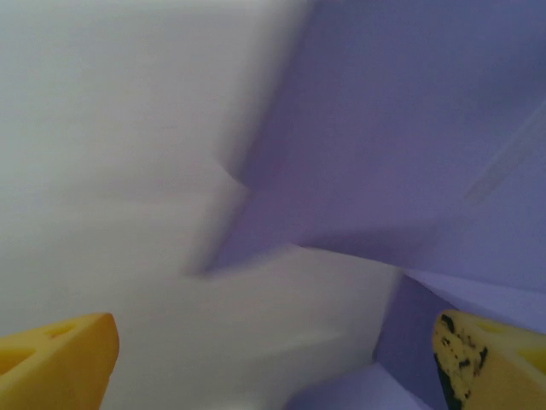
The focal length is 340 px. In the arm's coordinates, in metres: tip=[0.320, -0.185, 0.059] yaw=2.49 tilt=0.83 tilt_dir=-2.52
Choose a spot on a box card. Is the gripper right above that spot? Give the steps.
Box card: at (409, 129)
Going straight down, the gripper lands at: (240, 325)
Error right in the image ≈ 0.095 m
Error up in the image ≈ 0.105 m
Image right, in the arm's axes = (cos(yaw), sin(yaw)) = (cos(2.49), sin(2.49)) = (-0.795, 0.606)
Image up, in the arm's axes = (-sin(yaw), cos(yaw)) = (-0.606, -0.795)
Move = error right · image right + error up · image up = 0.095 · (-0.795, 0.606) + 0.105 · (-0.606, -0.795) = (-0.139, -0.026) m
Target = tip + move = (0.320, -0.185) + (-0.139, -0.026) = (0.181, -0.211) m
Distance to move = √((-0.139)² + (-0.026)²) = 0.141 m
Lined up (within 0.02 m)? 0.141 ≥ 0.02, so no
